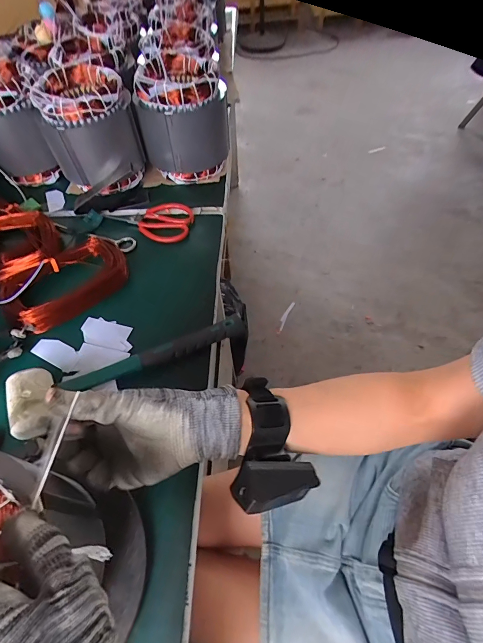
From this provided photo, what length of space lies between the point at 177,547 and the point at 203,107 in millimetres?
595

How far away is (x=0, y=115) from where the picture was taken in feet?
1.807

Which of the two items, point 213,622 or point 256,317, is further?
point 256,317

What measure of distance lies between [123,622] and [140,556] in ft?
0.152

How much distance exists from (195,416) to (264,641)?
1.162 feet

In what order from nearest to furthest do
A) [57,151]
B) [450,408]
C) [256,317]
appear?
[450,408] < [57,151] < [256,317]

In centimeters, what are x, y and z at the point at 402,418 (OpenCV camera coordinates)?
(15.4, 9.3, 32.5)

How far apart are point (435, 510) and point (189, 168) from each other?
0.603 meters

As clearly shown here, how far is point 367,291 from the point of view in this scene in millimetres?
1398

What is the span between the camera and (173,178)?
0.624 m

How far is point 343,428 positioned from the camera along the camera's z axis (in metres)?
0.319

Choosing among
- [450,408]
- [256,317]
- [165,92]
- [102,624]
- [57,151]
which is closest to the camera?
[102,624]

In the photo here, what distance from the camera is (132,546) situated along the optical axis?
0.320 metres

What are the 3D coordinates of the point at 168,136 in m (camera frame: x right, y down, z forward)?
(-0.120, -0.302, 0.557)

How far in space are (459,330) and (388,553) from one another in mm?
1124

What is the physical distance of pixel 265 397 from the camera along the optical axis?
300 millimetres

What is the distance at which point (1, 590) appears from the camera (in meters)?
0.163

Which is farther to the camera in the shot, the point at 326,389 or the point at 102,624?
the point at 326,389

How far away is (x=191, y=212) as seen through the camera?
1.915 ft

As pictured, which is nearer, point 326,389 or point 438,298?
point 326,389

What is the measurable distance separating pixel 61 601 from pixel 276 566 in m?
0.371

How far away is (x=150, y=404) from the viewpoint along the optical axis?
0.858ft

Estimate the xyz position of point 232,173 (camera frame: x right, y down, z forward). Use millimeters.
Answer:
(-41, -702, 1614)
